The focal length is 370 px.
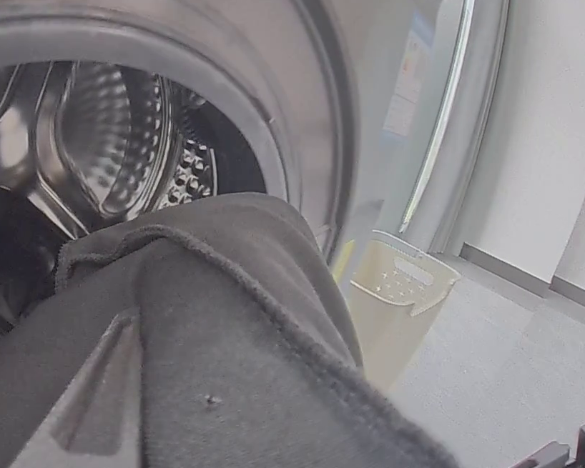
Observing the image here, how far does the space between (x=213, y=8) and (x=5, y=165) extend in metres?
0.341

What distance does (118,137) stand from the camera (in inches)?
17.41

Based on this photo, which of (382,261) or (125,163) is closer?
(125,163)

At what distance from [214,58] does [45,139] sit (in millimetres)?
316

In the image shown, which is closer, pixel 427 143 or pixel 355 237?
pixel 355 237

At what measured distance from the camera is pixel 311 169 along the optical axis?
271 millimetres

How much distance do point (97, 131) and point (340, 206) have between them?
0.314 m

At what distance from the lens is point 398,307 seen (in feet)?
2.190

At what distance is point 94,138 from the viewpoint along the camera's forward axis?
41.5 centimetres

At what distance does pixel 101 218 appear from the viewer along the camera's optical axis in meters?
0.471

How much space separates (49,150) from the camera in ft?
1.209

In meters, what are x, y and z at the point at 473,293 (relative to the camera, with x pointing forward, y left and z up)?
(1.928, -0.900, -0.321)

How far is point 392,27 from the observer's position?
0.859ft

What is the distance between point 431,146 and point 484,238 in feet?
2.306

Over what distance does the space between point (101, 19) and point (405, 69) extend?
264mm

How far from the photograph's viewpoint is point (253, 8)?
16.4 cm

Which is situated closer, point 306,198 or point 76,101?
point 306,198

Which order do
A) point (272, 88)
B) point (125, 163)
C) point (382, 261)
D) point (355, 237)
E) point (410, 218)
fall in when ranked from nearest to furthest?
1. point (272, 88)
2. point (355, 237)
3. point (125, 163)
4. point (382, 261)
5. point (410, 218)

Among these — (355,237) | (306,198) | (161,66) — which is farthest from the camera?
(355,237)

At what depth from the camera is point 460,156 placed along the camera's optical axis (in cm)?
203.2

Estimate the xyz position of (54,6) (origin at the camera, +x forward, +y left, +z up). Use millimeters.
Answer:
(96, 82, 80)

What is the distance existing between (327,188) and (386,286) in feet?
2.599

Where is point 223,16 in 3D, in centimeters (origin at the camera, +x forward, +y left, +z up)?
(15.4, 2.8, 10.1)
